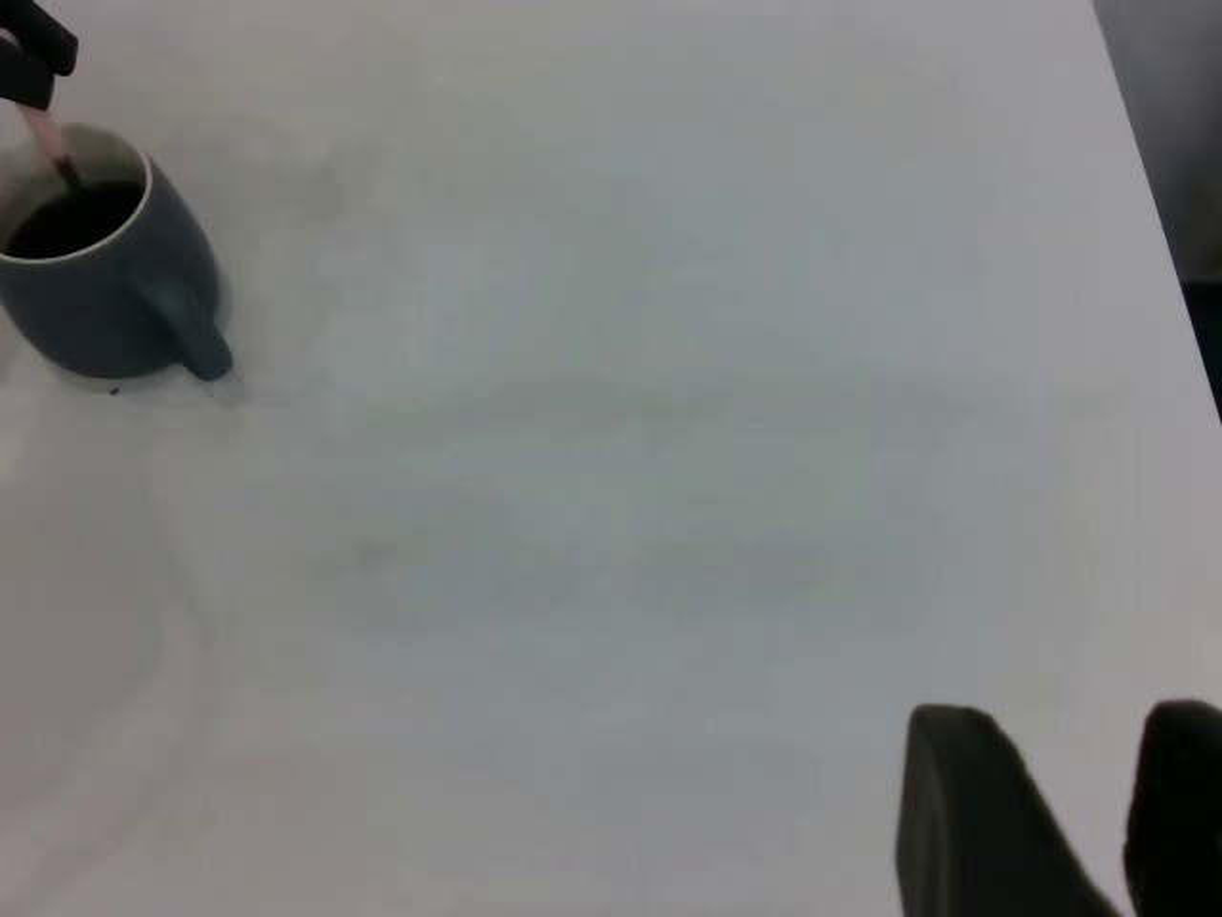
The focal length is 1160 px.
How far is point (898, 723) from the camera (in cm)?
48.1
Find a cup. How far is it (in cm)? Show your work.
Location: (94, 289)
Opposite edges: (115, 134), (115, 379)
Size in the image = 379 - 134 = 245 px
Real size ≈ 11.1 cm
Depth = focal length × real size / size in the image = 1160 × 11.1 / 245 = 52.6 cm
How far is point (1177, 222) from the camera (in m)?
1.222
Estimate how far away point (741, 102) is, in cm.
65.6
